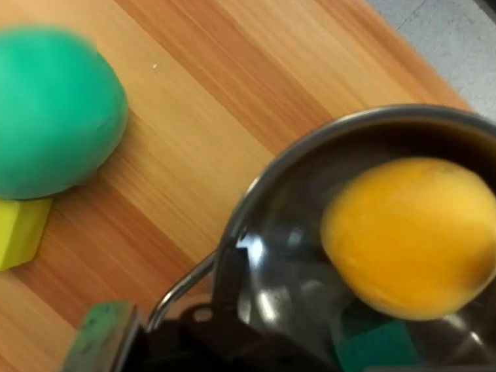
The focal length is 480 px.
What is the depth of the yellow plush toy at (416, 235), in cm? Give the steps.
Physical size ≈ 6.1 cm
Edges: (350, 288), (485, 182)
Size in pixels = √((485 − 350)² + (288 − 182)²) = 172 px
Distance from the camera = focal length × physical size / size in pixels = 480 × 6.1 / 172 = 17.0 cm
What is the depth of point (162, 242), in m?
0.221
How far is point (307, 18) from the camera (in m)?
0.212
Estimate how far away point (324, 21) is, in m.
0.212
